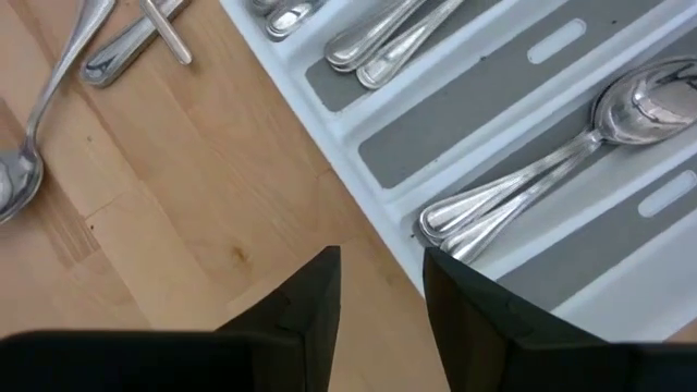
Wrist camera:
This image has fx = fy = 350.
[request] If you cropped inward from the right edge of this photo, which would be cut off first, the spoon at (20,161) or the thin curved handle at (376,72)?
[reply] the thin curved handle
[request] If a person has spotted the thin curved handle at (376,72), is looking leftward in the picture the right advice for finding the spoon at (20,161)?
[reply] yes
[request] Which of the spoon at (20,161) or the thin curved handle at (376,72) has the larger y coordinate if y increases downward in the image?
[reply] the spoon
